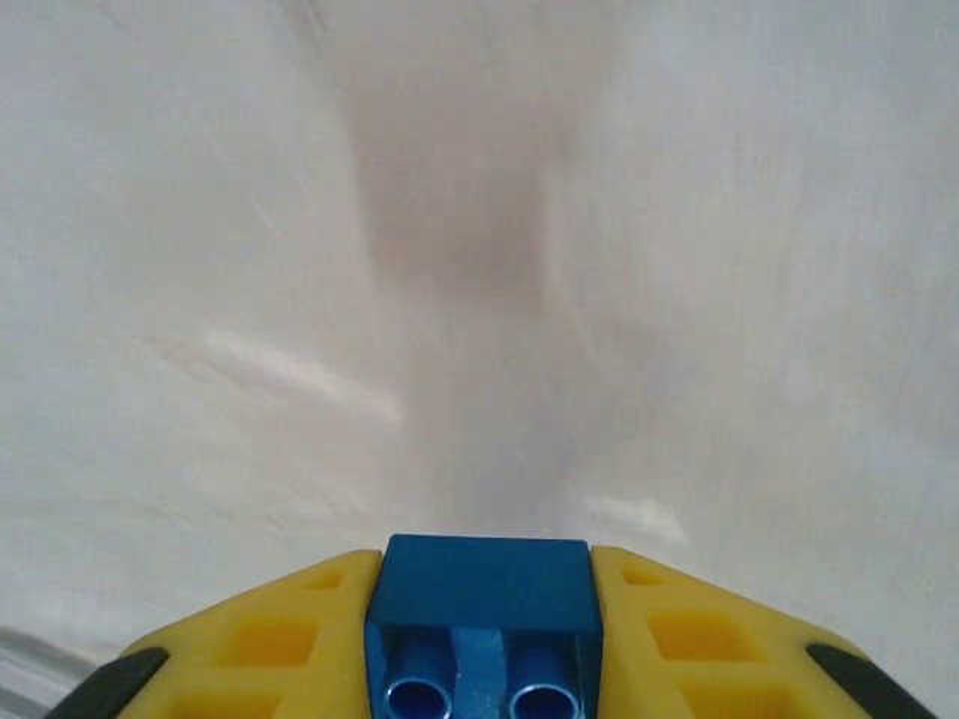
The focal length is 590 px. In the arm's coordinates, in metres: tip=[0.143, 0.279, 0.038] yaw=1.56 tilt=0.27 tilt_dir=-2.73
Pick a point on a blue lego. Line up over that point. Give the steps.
Blue lego: at (483, 614)
Where the gripper would land: (481, 583)
Error right in the image ~ 0.003 m
Error up in the image ~ 0.008 m (as if seen from straight overhead; perspective puts the point's pixel below the landing spot)
Image right, in the arm's axes = (cos(yaw), sin(yaw)) = (cos(1.56), sin(1.56)) = (0.011, 1.000)
Image up, in the arm's axes = (-sin(yaw), cos(yaw)) = (-1.000, 0.011)
Move = error right * image right + error up * image up = 0.003 * (0.011, 1.000) + 0.008 * (-1.000, 0.011) = (-0.008, 0.003) m
Target = tip + move = (0.143, 0.279) + (-0.008, 0.003) = (0.135, 0.282) m
Distance to move = sqrt((-0.008)**2 + 0.003**2) = 0.009 m
Lined up already (within 0.02 m)? 0.009 < 0.02, so yes
